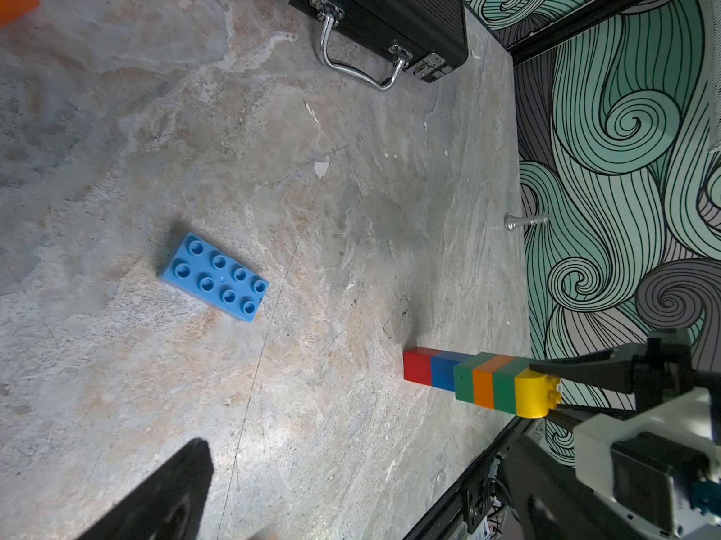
Q1. With depth held fixed, what translation aligns the gripper with the black briefcase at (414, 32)?
A1. Move the gripper 5.9 centimetres right and 15.8 centimetres up.

Q2. sideways move needed to align with the green brick at (465, 368)?
A2. Around 10.3 centimetres right.

Q3. How deep is the black briefcase relative to the fingertips, in the gripper's pointing direction?
A3. Roughly 33.3 centimetres ahead of the tips.

Q4. How far does the hand need to go straight ahead to be even with the green brick at (465, 368)?
A4. About 16.4 centimetres, forward only.

